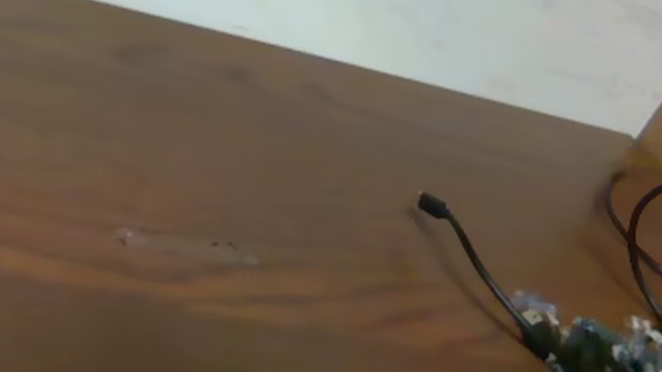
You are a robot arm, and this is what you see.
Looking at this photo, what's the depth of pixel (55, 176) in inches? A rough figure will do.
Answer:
14
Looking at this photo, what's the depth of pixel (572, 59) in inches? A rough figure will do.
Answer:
28
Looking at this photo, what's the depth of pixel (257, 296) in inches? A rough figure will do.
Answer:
14
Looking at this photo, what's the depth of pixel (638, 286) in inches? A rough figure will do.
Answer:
20
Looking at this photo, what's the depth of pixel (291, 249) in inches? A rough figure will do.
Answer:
16
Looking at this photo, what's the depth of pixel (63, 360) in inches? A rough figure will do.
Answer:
11
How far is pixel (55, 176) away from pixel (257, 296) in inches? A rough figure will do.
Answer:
5
